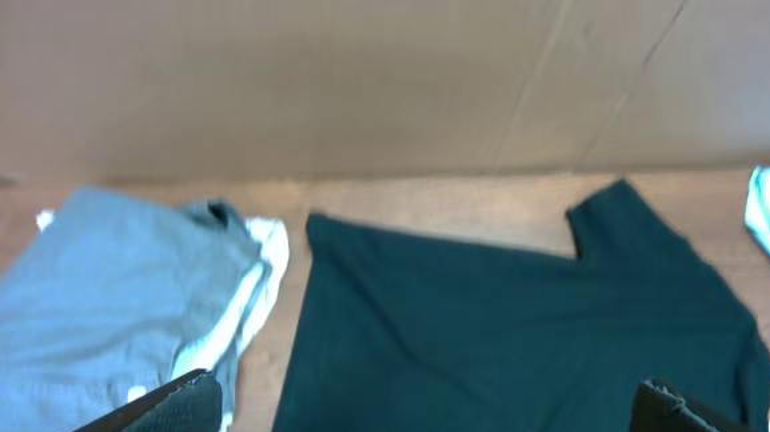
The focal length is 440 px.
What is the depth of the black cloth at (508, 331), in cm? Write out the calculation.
Physical span ≈ 62.2 cm
Edge pixels: (296, 334), (755, 328)
Span in pixels = √((755 - 296)² + (334 - 328)²) = 459 px
Distance = focal length · physical span / span in pixels = 440 · 62.2 / 459 = 59.6 cm
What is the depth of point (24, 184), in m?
0.591
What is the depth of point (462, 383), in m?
0.532
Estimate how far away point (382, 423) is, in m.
0.504
